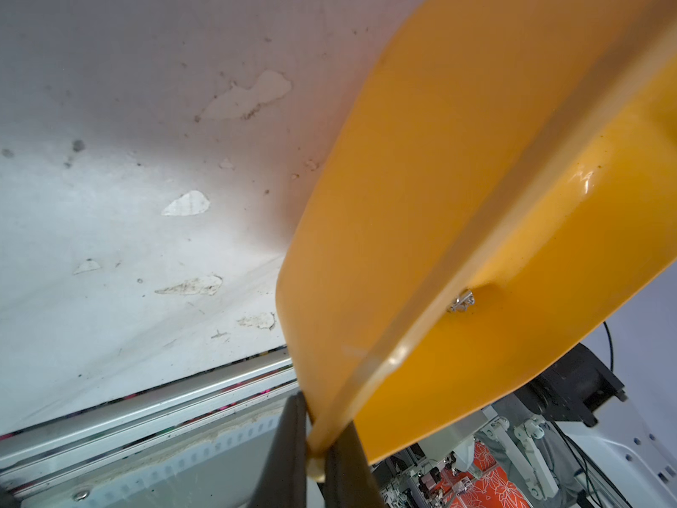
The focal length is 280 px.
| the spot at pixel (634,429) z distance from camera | 12.8 inches |
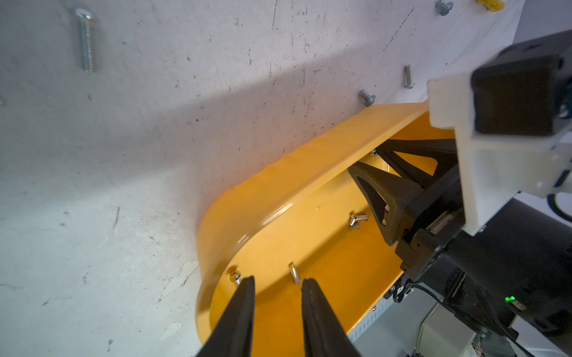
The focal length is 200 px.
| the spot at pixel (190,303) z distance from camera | 6.4 inches |
